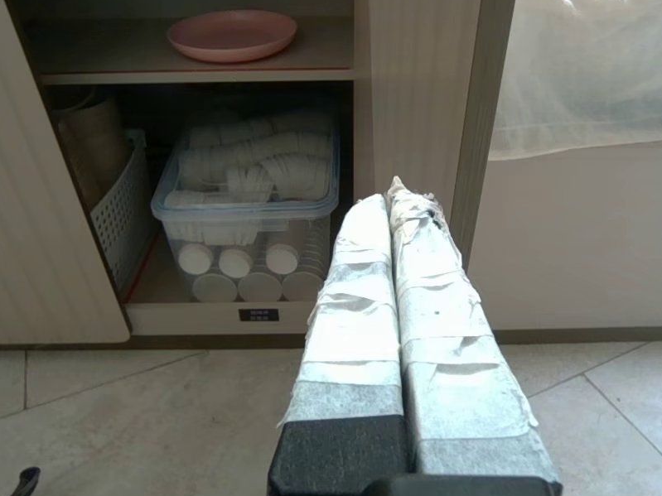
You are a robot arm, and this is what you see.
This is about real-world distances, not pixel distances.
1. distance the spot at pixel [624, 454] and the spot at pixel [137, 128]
about 42.3 inches
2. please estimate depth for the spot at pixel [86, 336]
about 37.7 inches
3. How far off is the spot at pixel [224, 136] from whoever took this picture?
about 41.2 inches
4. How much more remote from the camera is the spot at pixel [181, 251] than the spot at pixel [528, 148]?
about 6.8 inches
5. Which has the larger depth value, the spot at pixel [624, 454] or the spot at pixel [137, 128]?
the spot at pixel [137, 128]
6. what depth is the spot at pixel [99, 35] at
about 35.7 inches
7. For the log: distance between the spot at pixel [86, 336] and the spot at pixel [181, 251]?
about 9.4 inches
